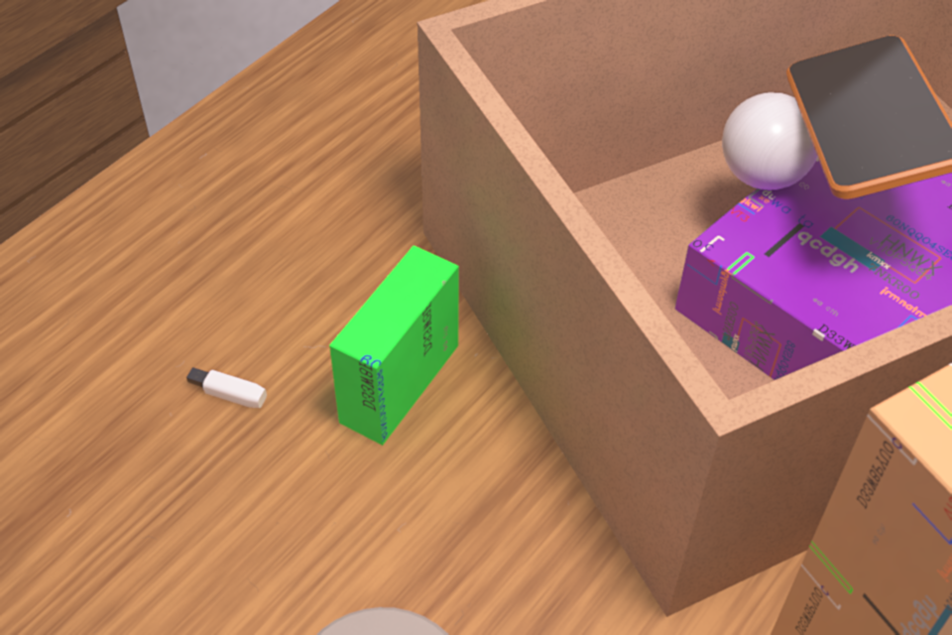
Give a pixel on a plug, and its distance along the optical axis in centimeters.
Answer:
[228, 387], 73.9 centimeters

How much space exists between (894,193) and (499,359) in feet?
0.847

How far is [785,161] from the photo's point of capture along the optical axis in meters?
0.733

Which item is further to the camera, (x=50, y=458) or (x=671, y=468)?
(x=50, y=458)

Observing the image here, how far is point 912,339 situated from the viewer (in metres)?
0.565

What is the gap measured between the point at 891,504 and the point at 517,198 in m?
0.283

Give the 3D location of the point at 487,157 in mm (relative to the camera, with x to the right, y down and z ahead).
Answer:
(6, -84, 671)

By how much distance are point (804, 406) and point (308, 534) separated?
283mm

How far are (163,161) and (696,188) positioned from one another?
361 millimetres

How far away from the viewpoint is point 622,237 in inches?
32.54

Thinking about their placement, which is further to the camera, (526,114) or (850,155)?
(526,114)

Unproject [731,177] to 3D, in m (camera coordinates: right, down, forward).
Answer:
(0.172, -0.095, 0.862)

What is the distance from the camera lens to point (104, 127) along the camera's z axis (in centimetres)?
171.4

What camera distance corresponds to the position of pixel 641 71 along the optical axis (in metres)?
0.793

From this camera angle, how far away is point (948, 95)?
90.5 cm

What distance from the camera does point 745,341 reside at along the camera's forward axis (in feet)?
2.477

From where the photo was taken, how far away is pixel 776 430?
1.819ft

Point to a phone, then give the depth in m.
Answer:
(872,117), 0.694 m

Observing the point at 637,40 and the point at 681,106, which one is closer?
the point at 637,40
